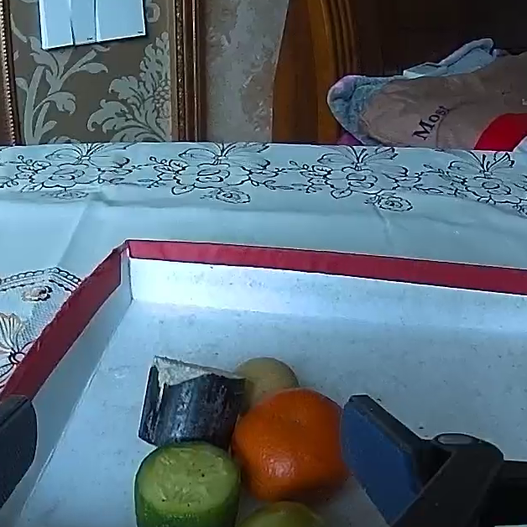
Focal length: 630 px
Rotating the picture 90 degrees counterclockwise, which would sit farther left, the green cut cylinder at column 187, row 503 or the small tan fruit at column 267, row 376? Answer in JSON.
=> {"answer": "the small tan fruit"}
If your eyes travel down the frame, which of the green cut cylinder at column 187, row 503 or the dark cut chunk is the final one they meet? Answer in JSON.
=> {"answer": "the green cut cylinder"}
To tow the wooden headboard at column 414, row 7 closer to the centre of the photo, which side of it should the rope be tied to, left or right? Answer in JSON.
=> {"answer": "left"}
